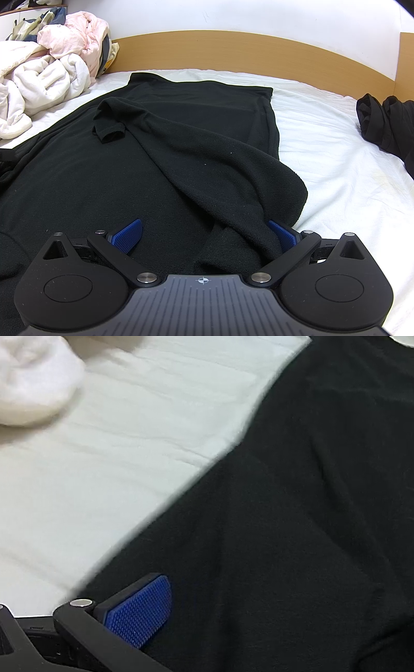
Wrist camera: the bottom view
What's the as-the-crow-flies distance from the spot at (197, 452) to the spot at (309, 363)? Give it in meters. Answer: 0.197m
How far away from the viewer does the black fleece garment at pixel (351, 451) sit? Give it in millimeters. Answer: 270mm
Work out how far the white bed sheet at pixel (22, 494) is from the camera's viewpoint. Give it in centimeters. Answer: 21.0cm
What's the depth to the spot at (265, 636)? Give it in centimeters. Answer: 14.3cm
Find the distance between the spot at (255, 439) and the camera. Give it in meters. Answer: 0.265m
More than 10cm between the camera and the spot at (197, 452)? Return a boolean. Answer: true
